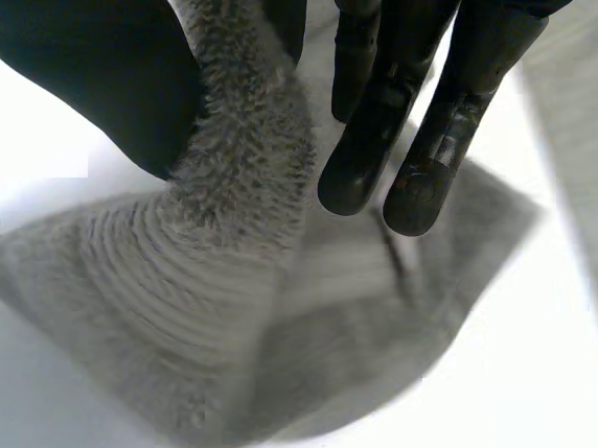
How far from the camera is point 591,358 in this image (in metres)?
0.501

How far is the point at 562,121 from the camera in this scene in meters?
0.553

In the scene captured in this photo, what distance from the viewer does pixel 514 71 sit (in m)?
0.595

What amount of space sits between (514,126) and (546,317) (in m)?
0.252

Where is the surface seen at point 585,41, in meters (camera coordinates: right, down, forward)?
(0.364, -0.232, 0.531)

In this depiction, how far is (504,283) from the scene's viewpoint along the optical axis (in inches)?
17.58

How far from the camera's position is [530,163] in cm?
55.2

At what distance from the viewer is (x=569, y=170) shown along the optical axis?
1.801 ft

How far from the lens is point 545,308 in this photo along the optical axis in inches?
18.79

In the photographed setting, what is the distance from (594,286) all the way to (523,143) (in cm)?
20.4

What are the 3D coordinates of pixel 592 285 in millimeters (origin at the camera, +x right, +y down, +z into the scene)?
(374, 79, 534)

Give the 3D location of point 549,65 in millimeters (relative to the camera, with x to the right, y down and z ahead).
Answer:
(338, -215, 563)

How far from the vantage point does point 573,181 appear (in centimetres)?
54.5

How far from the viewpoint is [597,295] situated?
0.529 m

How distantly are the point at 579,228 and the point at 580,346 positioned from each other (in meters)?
0.150
